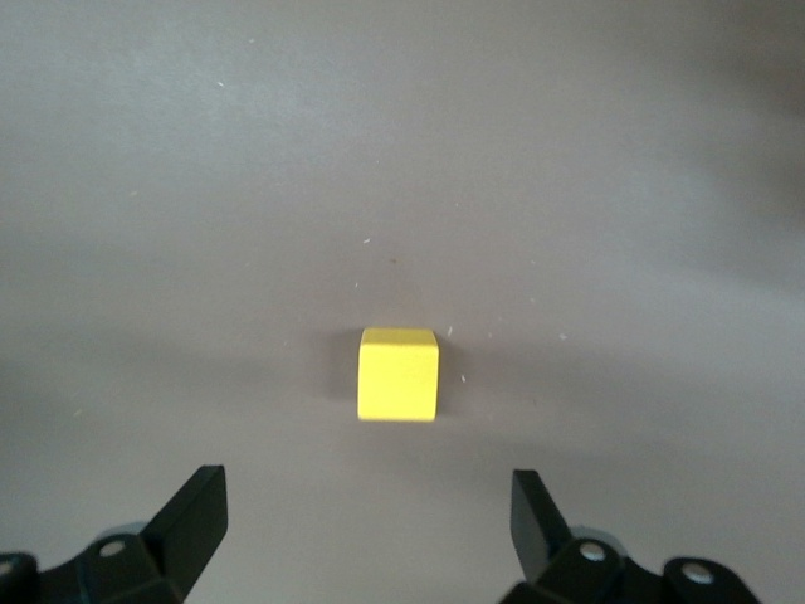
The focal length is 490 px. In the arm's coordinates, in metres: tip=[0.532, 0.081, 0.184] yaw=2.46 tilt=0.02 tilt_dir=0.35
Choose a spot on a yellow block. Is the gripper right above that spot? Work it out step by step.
Yellow block: at (398, 359)
Spot straight below the gripper: (388, 369)
Error right in the image ≈ 0.006 m
Error up in the image ≈ 0.006 m
Image right, in the arm's axes = (cos(yaw), sin(yaw)) = (cos(2.46), sin(2.46)) = (-0.777, 0.630)
Image up, in the arm's axes = (-sin(yaw), cos(yaw)) = (-0.630, -0.777)
Move = error right × image right + error up × image up = 0.006 × (-0.777, 0.630) + 0.006 × (-0.630, -0.777) = (-0.008, -0.001) m
Goal = tip + move = (0.532, 0.081) + (-0.008, -0.001) = (0.524, 0.080) m
Distance to move = √((-0.008)² + (-0.001)²) = 0.008 m
Lined up (within 0.02 m)? 0.008 < 0.02, so yes
